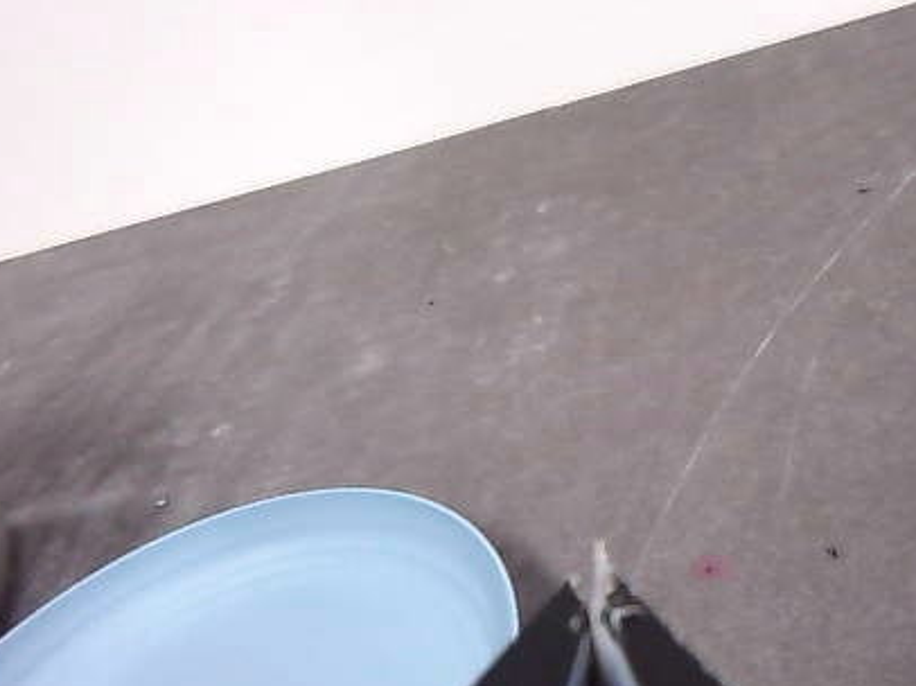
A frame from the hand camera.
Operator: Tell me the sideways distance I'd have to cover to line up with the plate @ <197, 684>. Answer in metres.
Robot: left 0.126 m
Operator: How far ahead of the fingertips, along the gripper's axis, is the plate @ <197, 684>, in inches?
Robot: 6.1 in
